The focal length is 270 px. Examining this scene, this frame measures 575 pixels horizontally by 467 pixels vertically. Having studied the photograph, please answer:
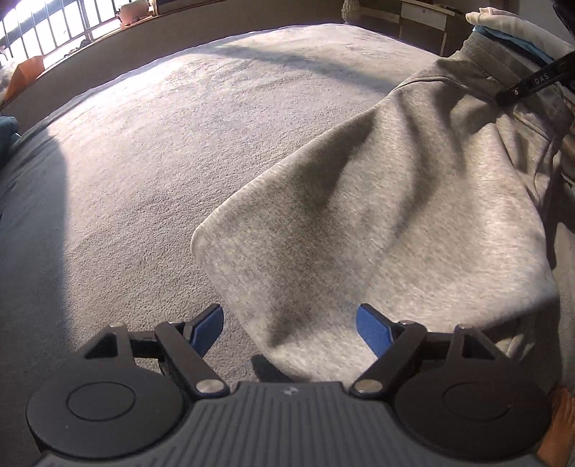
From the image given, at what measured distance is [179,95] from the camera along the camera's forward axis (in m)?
0.39

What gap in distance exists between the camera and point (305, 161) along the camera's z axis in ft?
0.63

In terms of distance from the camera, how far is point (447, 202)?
7.23 inches

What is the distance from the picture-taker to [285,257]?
16.6 cm

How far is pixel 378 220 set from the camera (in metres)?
0.18

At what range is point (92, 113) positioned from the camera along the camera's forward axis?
42.6 centimetres

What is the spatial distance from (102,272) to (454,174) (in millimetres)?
331

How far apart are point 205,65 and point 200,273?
534 millimetres

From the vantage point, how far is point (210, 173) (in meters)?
0.26

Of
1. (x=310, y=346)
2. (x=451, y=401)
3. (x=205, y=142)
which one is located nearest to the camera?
(x=451, y=401)

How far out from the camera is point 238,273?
166 millimetres

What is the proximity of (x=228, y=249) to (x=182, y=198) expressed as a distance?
0.10m

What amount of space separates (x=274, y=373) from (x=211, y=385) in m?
0.10

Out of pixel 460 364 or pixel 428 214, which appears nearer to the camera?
pixel 460 364

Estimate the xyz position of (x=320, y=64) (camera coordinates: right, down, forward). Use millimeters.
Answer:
(61, -357, 440)

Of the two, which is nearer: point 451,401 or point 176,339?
point 451,401

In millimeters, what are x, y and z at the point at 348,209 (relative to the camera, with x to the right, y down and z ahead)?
(41, -25, 184)

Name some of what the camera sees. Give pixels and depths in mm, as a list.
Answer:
- grey bed (179, 125): 323 mm
- grey sweatshirt (377, 215): 183 mm
